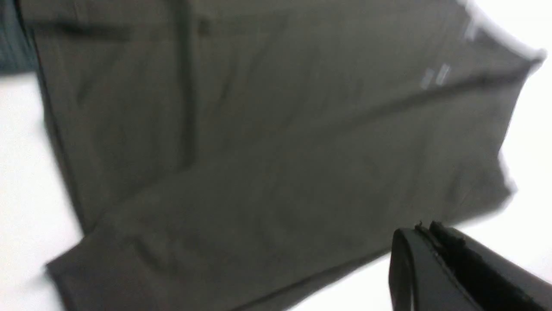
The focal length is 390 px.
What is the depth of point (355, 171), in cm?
40.1
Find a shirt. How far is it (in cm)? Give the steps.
Pixel: (258, 150)
Endpoints: (56, 155), (500, 155)
Span in the image = 500 - 56 = 444 px
Real span ≈ 46.6 cm
Depth = focal length · real span / span in the image = 390 · 46.6 / 444 = 40.9 cm
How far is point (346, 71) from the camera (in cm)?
48.0
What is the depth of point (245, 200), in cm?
35.4
